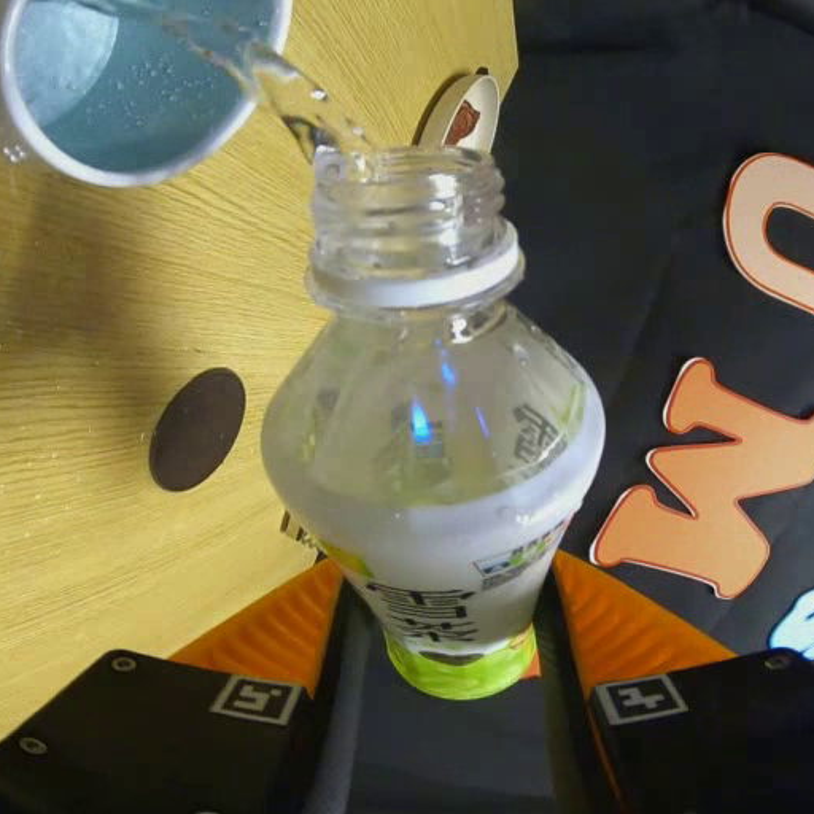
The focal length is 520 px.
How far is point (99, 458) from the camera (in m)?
0.208
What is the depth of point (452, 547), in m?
0.073
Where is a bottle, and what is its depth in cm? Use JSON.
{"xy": [431, 439], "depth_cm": 7.5}
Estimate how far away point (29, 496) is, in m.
0.161
